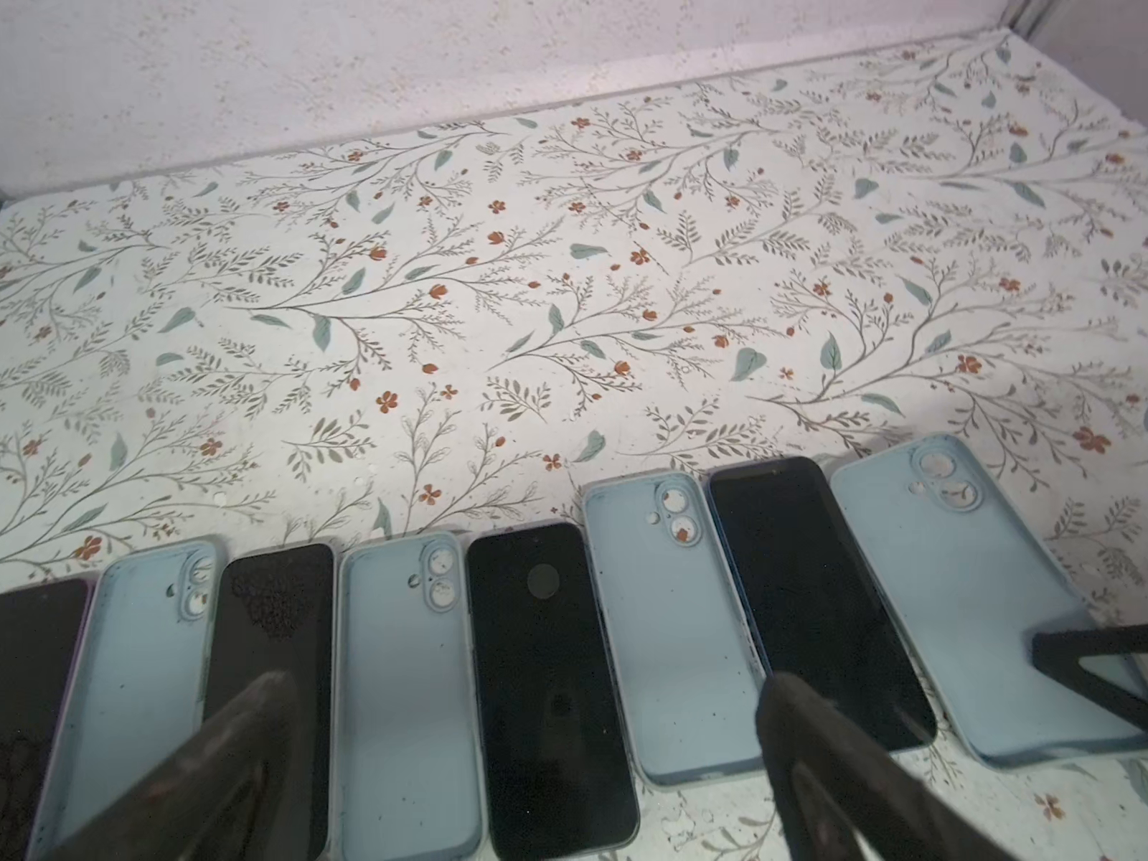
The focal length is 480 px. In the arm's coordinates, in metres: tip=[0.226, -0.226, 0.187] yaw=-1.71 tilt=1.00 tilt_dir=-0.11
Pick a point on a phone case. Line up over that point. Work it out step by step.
Phone case: pixel (689, 674)
Spot straight below the gripper: (537, 723)
Error right in the picture ≈ 0.082 m
Error up in the picture ≈ 0.021 m
Picture right, in the arm's axes = (cos(yaw), sin(yaw)) = (cos(-1.71), sin(-1.71)) = (-0.139, -0.990)
Picture up, in the arm's axes = (-sin(yaw), cos(yaw)) = (0.990, -0.139)
Move = error right × picture right + error up × picture up = 0.082 × (-0.139, -0.990) + 0.021 × (0.990, -0.139) = (0.009, -0.084) m
New position = tip + move = (0.226, -0.226) + (0.009, -0.084) = (0.235, -0.310) m
Distance to move = √(0.009² + (-0.084)²) = 0.084 m
Already lined up (within 0.02 m)? 0.084 ≥ 0.02, so no
